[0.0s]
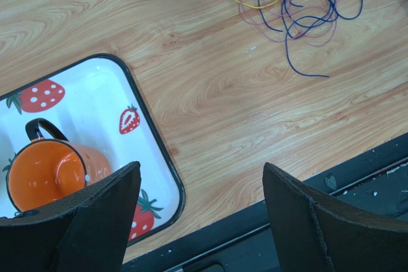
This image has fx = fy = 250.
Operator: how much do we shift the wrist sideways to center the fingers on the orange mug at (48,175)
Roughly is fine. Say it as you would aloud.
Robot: Left twenty centimetres
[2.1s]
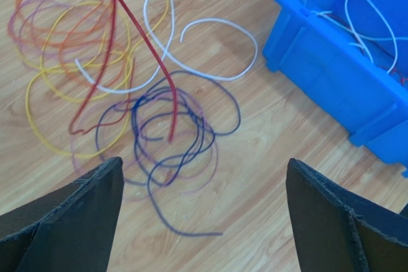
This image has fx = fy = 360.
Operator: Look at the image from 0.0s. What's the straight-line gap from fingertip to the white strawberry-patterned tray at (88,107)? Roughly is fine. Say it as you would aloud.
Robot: Twenty-seven centimetres
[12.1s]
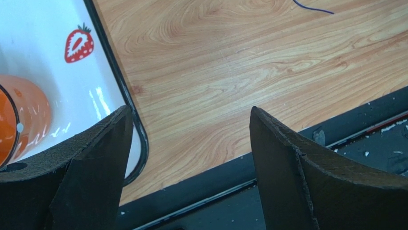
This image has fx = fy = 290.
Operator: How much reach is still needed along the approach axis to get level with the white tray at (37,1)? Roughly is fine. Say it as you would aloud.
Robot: Eighteen centimetres
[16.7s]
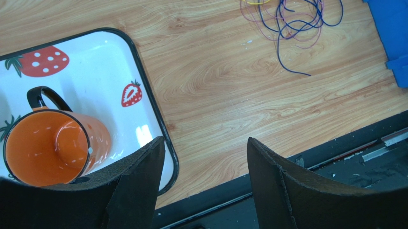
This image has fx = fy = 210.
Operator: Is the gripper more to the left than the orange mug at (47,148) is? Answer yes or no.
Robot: No
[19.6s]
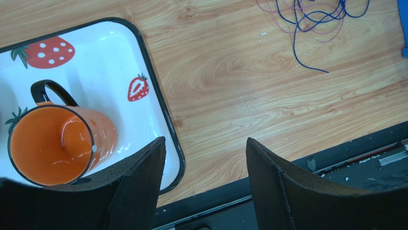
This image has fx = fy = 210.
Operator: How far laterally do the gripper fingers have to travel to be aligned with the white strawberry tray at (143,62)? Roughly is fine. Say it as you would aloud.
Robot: Left nine centimetres
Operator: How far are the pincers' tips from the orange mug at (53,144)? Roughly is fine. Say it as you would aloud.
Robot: Twenty-four centimetres
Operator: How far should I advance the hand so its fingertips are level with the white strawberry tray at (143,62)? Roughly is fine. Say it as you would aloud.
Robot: Eighteen centimetres
